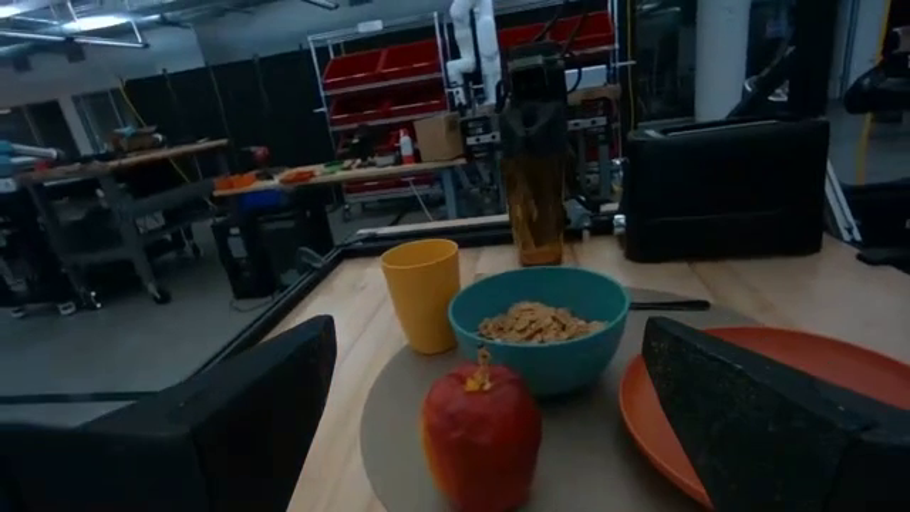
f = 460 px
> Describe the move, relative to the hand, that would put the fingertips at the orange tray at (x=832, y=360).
Right by 27 cm, then down by 13 cm, then forward by 20 cm
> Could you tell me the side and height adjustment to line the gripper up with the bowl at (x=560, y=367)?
Right by 6 cm, then down by 13 cm
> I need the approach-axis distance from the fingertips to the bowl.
19 cm
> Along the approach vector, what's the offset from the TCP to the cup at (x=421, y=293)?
31 cm
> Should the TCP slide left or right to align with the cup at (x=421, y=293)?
Left
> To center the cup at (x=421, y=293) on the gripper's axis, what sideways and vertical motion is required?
Left by 5 cm, then down by 12 cm
